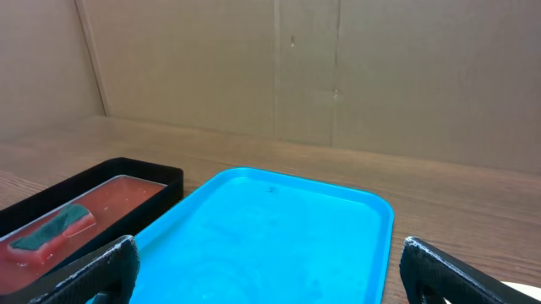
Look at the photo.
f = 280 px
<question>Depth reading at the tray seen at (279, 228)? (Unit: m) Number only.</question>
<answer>0.38</answer>
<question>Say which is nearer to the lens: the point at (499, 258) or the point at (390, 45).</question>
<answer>point at (499, 258)</answer>
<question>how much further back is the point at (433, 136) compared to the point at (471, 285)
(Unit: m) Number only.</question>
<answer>0.47</answer>
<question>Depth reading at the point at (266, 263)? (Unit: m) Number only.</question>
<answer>0.32</answer>
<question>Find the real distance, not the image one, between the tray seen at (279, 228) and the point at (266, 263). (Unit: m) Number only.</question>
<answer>0.06</answer>
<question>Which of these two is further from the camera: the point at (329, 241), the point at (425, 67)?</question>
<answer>point at (425, 67)</answer>
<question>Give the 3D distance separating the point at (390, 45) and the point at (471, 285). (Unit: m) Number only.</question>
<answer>0.54</answer>
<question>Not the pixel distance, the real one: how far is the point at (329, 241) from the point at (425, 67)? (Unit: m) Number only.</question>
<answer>0.37</answer>
